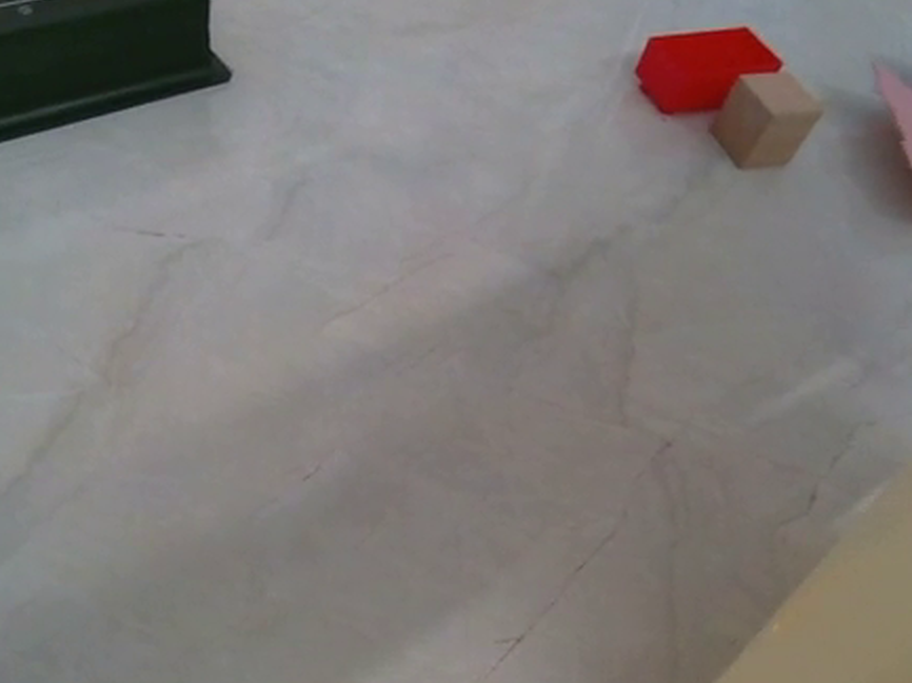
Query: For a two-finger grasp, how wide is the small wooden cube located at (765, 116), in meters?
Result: The small wooden cube located at (765, 116): about 0.039 meters.
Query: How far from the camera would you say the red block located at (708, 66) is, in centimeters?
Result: It's 39.0 centimeters away.
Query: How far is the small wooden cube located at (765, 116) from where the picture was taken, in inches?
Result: I'd say 14.5 inches.
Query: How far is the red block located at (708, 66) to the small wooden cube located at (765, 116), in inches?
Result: Looks like 1.7 inches.
